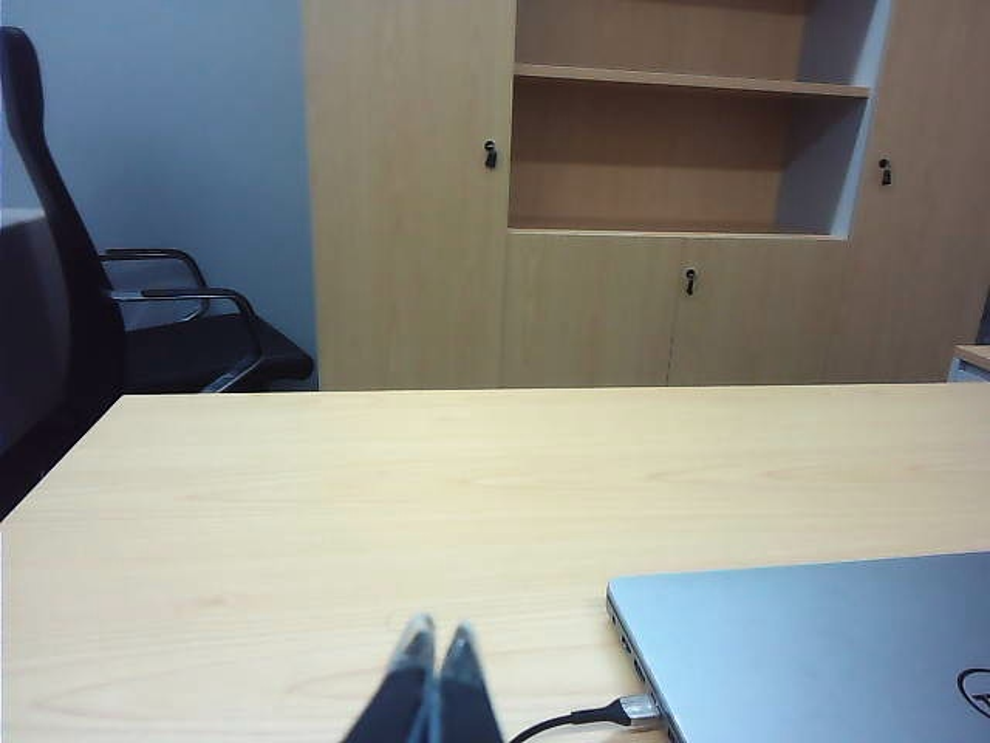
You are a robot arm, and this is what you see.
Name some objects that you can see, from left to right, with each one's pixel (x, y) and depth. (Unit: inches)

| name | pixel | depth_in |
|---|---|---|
| black office chair | [223, 345] | 78.3 |
| wooden cabinet | [506, 192] | 72.7 |
| black usb cable | [639, 712] | 12.7 |
| silver laptop | [873, 650] | 14.1 |

